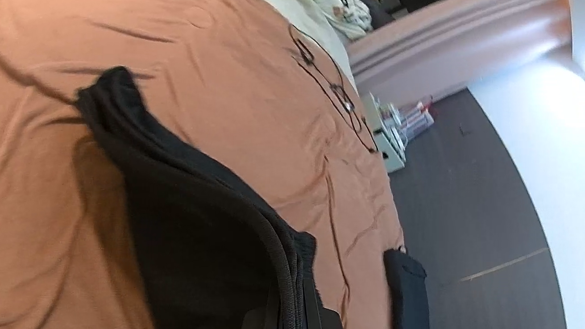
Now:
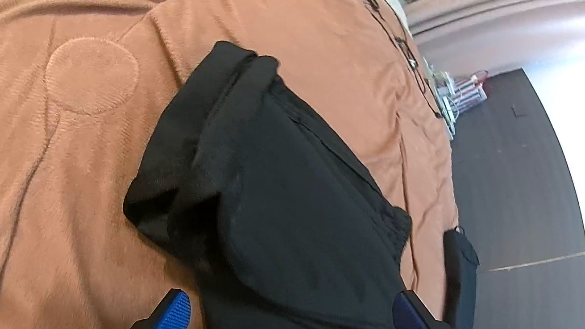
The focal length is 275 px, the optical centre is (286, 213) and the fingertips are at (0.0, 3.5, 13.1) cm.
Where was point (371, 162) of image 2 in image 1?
[293, 203]
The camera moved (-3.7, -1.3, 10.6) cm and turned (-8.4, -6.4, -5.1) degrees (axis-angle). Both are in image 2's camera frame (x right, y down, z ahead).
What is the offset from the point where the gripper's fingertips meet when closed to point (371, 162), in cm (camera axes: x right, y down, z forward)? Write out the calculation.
Match in image 1: (293, 203)
Lens distortion: too large to triangulate
Estimated depth ≈ 31.7 cm
Right of the camera ≈ 10.4 cm
Down from the camera ≈ -6.2 cm
From the fingertips = (right, down, depth) - fingertips = (10.4, -6.2, 31.7) - (0.0, 3.5, 13.1) = (10.4, -9.7, 18.6) cm
Between the fingers? no
